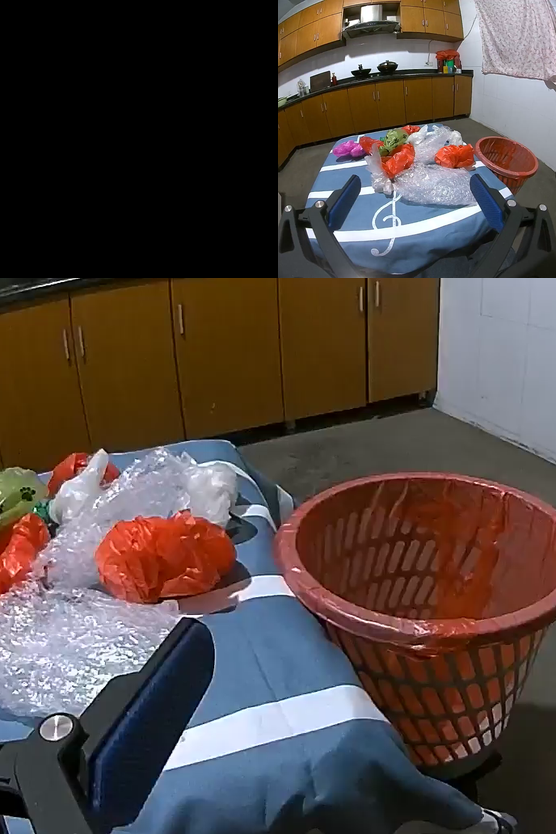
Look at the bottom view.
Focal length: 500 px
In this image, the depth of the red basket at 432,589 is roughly 599 millimeters.
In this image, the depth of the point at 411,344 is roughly 1984 millimeters.
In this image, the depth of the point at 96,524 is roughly 438 millimeters.
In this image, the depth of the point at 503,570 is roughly 518 millimeters.
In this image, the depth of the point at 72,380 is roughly 1652 millimeters.
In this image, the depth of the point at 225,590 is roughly 408 millimeters.
